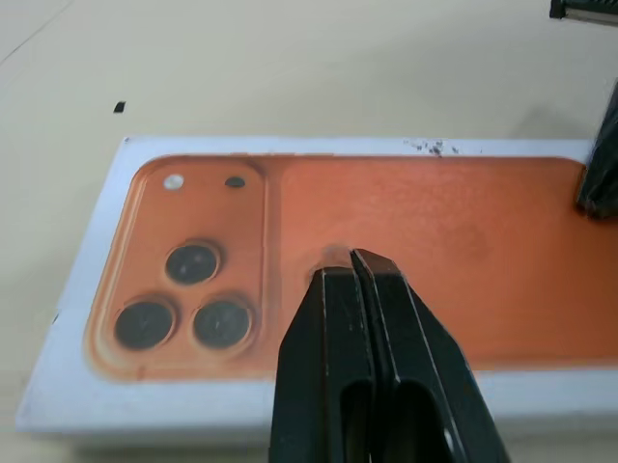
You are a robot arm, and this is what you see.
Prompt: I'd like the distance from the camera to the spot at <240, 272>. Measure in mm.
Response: approx. 105 millimetres

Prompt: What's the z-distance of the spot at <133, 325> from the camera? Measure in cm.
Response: approx. 9.6 centimetres

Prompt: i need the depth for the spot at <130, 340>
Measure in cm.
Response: approx. 9.3 centimetres

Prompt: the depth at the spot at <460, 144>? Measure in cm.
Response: approx. 13.8 centimetres

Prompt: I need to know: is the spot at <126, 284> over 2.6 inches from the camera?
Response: yes

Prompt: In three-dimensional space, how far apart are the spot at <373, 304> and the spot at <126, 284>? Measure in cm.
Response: approx. 7.0 centimetres

